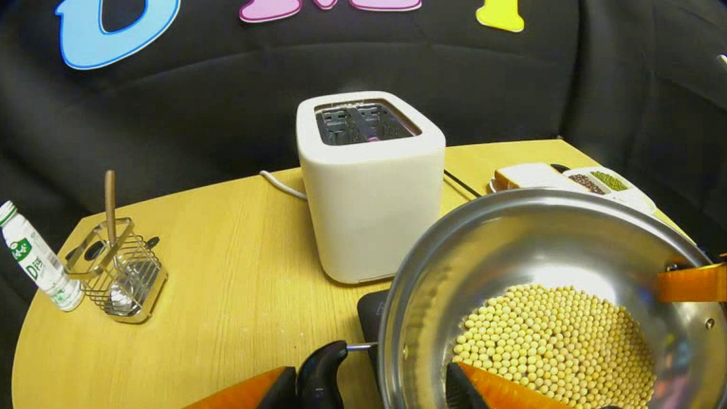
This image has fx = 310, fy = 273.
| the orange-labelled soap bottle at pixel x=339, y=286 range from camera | No orange-labelled soap bottle visible. |
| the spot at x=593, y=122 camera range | 73 cm. |
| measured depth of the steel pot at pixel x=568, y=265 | 21 cm. |
